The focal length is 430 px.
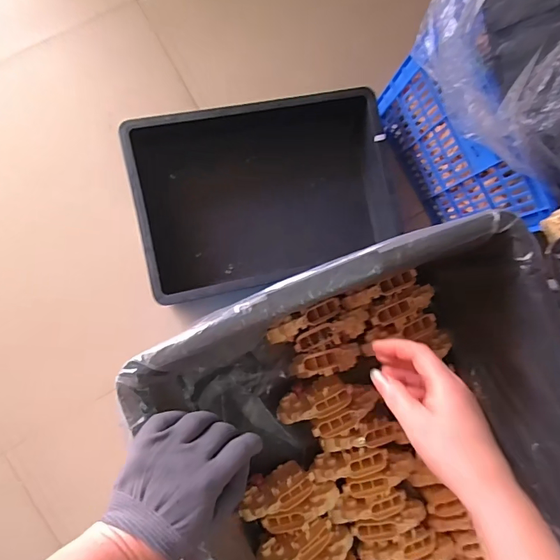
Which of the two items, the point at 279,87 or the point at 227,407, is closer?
the point at 227,407

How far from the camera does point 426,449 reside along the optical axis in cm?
31.7

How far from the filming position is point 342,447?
1.816ft

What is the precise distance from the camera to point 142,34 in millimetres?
1074

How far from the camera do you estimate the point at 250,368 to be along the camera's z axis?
588 mm

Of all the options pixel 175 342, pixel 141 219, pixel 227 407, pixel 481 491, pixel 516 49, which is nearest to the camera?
pixel 481 491

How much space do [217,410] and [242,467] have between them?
178mm

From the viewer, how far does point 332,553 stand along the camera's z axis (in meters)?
0.543

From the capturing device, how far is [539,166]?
0.729 metres

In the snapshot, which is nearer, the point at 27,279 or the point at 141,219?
the point at 141,219

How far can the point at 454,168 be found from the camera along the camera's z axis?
38.04 inches

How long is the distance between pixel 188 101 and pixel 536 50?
745 mm

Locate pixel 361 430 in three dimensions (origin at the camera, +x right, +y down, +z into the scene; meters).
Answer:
(0.108, 0.198, 0.556)

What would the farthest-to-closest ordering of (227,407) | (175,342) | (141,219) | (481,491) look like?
(141,219) → (227,407) → (175,342) → (481,491)

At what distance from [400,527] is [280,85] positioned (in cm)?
102.8

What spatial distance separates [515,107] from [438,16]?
0.731ft

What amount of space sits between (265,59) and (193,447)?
1072mm

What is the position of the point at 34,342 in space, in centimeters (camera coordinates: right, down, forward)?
(-59.4, 15.4, 105.3)

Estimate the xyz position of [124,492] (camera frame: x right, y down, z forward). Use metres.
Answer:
(-0.124, 0.170, 0.340)

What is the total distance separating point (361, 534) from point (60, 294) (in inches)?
35.50

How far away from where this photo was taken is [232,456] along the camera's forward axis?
1.187 ft

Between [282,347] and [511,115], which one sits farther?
[511,115]

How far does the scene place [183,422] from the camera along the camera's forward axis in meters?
0.365
